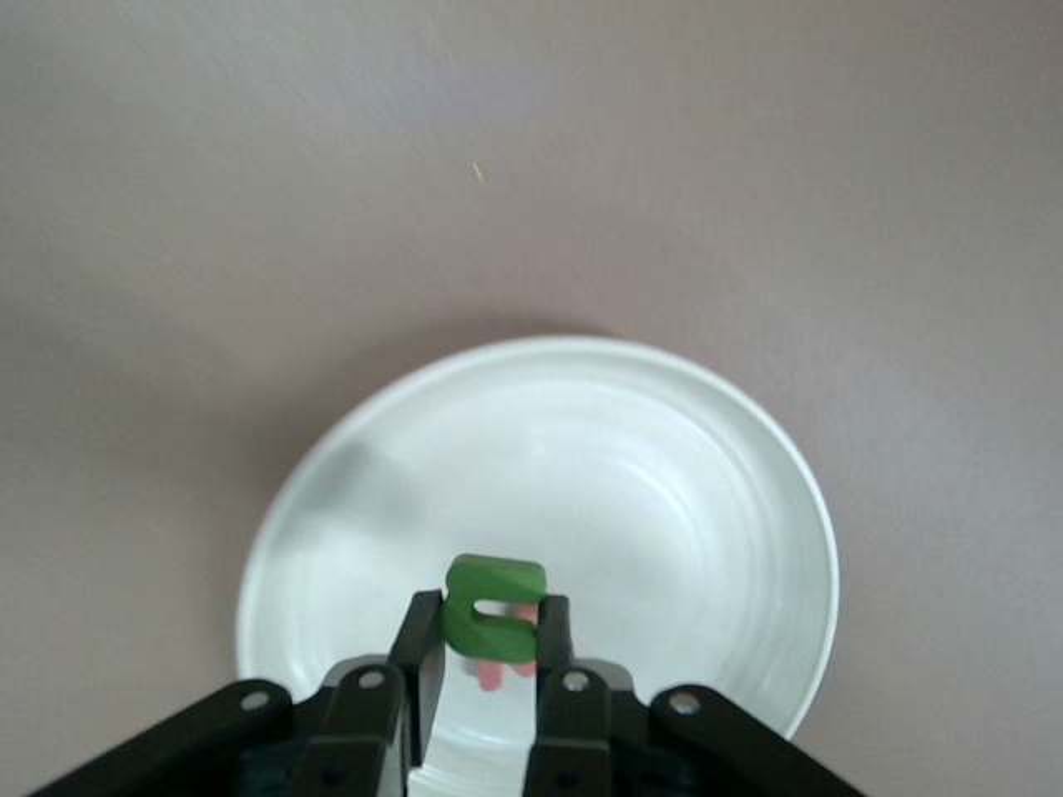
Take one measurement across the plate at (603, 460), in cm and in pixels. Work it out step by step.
Physical span ≈ 18.4 cm
Edge pixels: (272, 506), (834, 547)
Span in pixels = √((834 - 272)² + (547 - 506)²) = 563 px
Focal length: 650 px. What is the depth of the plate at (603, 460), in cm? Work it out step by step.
Distance from the camera = focal length × physical span / span in pixels = 650 × 18.4 / 563 = 21.2 cm
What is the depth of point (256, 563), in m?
0.191
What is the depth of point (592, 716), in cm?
10.6
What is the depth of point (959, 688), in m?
0.273
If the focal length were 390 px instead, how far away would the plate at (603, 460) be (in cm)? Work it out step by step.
Distance from the camera = focal length × physical span / span in pixels = 390 × 18.4 / 563 = 12.7 cm
